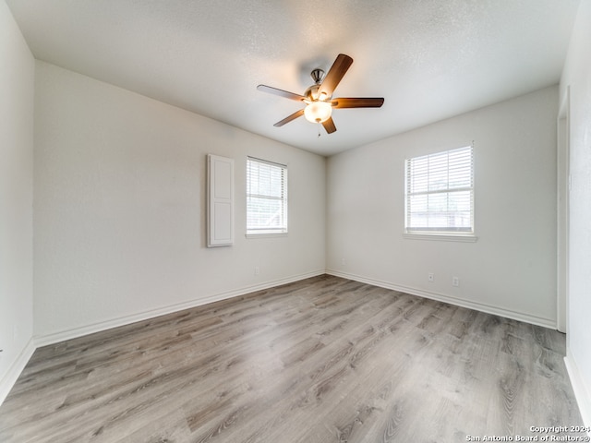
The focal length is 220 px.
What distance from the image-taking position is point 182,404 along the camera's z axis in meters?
1.39

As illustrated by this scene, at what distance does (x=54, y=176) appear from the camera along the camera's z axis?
2094 mm

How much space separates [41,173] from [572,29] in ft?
15.0

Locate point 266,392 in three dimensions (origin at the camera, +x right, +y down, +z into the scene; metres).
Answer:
(-0.20, 1.15, 1.49)

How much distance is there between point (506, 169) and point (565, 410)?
93.4 inches

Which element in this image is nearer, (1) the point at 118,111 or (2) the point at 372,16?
(2) the point at 372,16

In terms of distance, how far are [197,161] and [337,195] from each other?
273 cm

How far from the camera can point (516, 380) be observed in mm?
1562

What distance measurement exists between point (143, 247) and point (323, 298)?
243 centimetres

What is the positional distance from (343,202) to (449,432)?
3603mm

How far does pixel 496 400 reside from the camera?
4.59 feet

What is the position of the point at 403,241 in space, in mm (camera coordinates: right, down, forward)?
(1743, 322, 3574)

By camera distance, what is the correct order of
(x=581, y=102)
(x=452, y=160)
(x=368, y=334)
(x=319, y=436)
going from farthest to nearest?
(x=452, y=160) > (x=368, y=334) > (x=581, y=102) > (x=319, y=436)

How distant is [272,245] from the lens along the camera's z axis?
3920 mm

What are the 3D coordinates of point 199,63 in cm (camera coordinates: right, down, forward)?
(-89, -147, 204)

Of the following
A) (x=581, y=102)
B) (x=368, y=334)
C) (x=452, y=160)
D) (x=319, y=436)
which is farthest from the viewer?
(x=452, y=160)

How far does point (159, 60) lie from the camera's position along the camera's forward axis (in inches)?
79.1

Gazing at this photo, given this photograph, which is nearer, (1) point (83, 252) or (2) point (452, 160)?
(1) point (83, 252)

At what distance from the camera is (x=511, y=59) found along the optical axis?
6.47 ft

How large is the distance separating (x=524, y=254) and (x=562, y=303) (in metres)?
0.55

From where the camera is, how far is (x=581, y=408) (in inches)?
51.0

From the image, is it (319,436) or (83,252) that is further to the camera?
(83,252)

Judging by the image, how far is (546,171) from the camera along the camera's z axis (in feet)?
7.82
